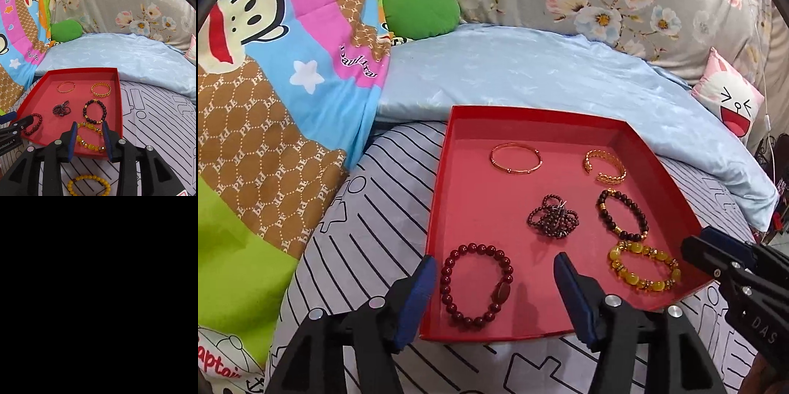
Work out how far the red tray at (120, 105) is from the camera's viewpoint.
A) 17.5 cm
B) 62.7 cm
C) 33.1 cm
A
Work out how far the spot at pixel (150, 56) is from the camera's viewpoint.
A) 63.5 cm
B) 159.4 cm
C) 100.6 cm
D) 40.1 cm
D
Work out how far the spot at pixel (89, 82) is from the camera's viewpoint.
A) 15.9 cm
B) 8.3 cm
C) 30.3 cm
C
